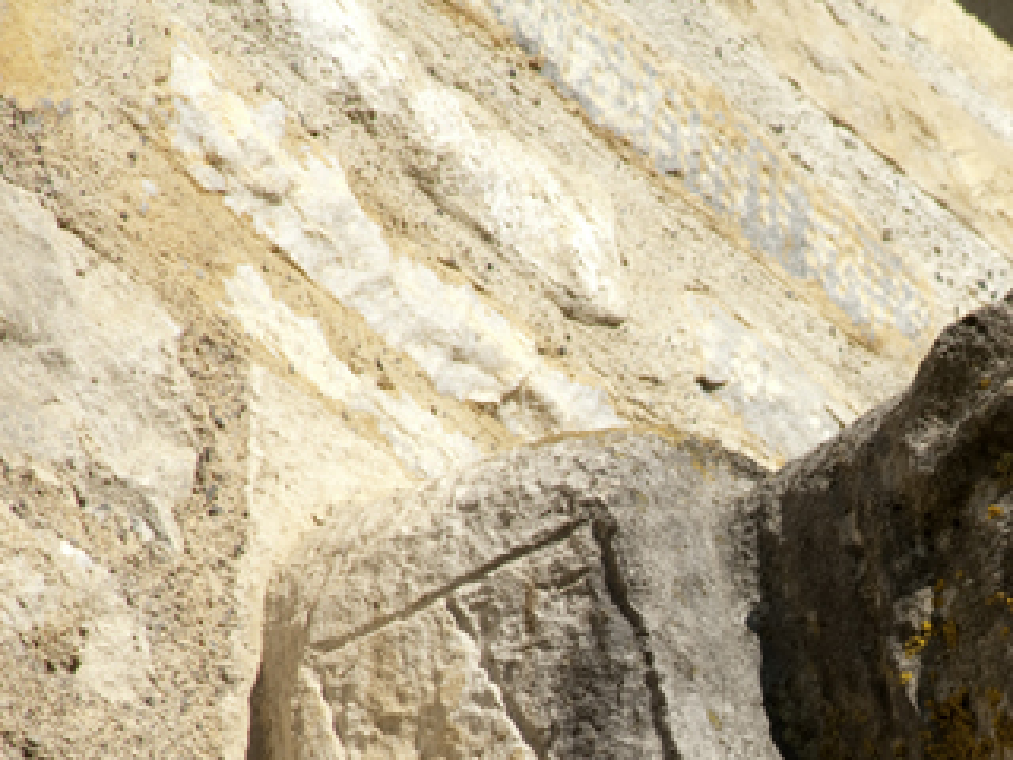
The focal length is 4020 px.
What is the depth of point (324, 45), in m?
1.554
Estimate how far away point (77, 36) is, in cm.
145.0
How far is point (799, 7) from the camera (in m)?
1.823
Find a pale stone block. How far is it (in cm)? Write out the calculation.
Location: (368, 261)
Edge pixels: (169, 87), (599, 429)
Size in the image = sqrt((599 - 169)**2 + (429 - 87)**2) = 549 px
Physical size ~ 21.0 cm
Depth = focal length * physical size / size in the image = 4020 * 21.0 / 549 = 153.8 cm
